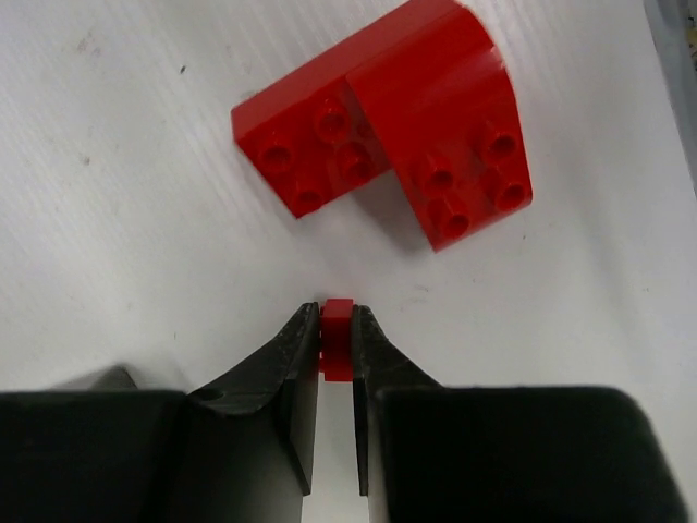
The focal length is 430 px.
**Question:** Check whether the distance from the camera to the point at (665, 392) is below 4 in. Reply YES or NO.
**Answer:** NO.

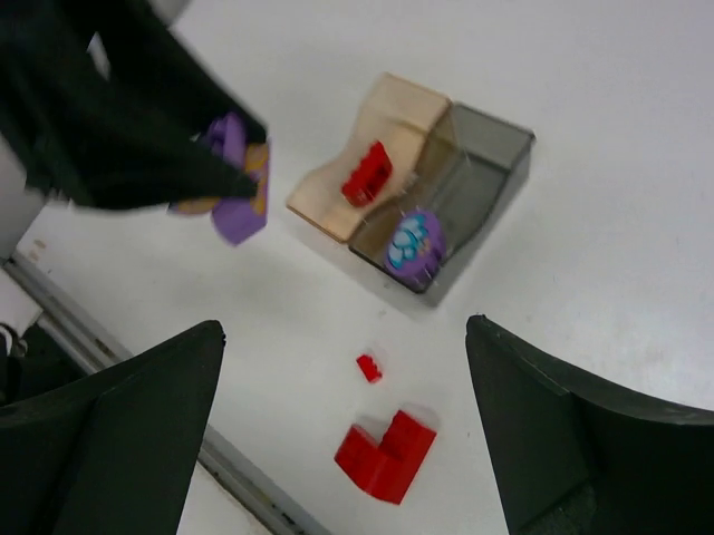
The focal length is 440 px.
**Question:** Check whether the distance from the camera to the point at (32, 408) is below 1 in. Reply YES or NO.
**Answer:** NO.

